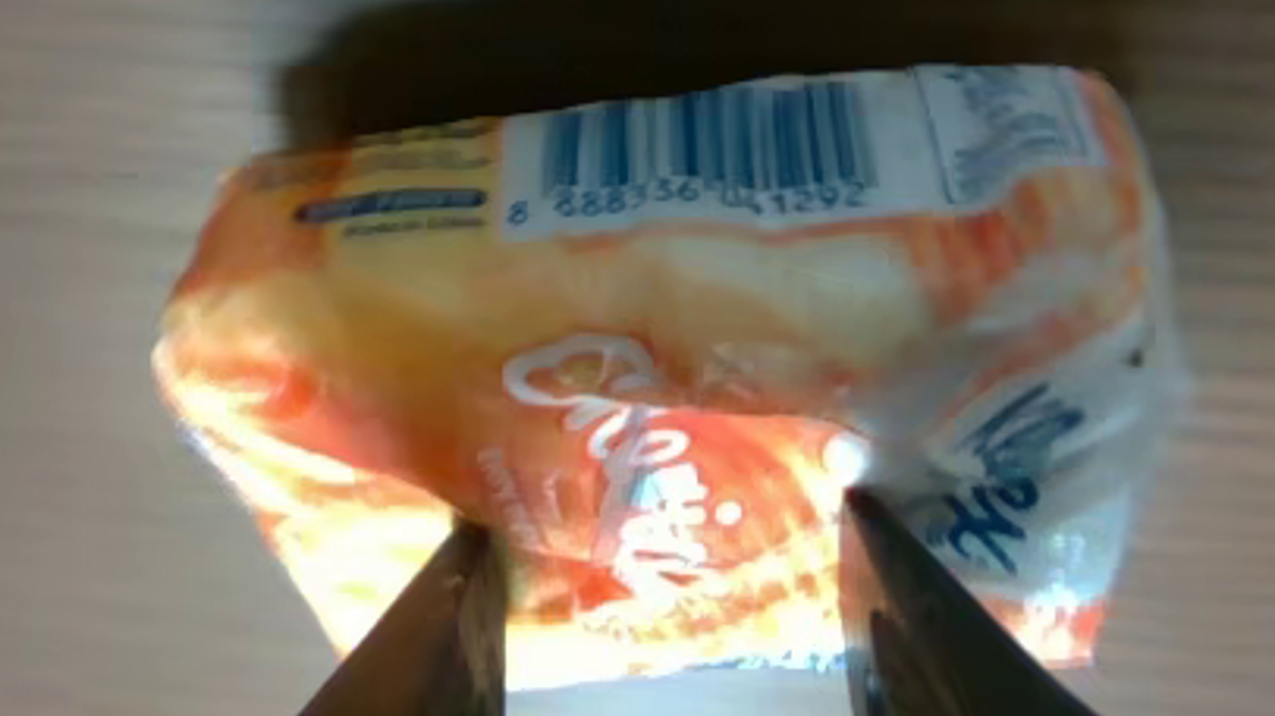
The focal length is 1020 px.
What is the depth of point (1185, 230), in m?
0.094
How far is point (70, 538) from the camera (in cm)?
13.0
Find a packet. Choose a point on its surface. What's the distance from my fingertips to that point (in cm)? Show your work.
Where the fingertips would meet: pixel (642, 599), depth ≈ 9.5 cm
Packet: pixel (601, 325), depth ≈ 7.6 cm
Forward = object depth - fingertip depth = 7.6 - 9.5 = -1.9 cm
Right of the fingertips ≈ -0.3 cm
Down from the fingertips ≈ -2.7 cm
Total distance = √(forward² + right² + down²) = √((-1.9)² + (-0.3)² + (-2.7)²) = 3.3 cm
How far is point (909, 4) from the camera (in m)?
0.086
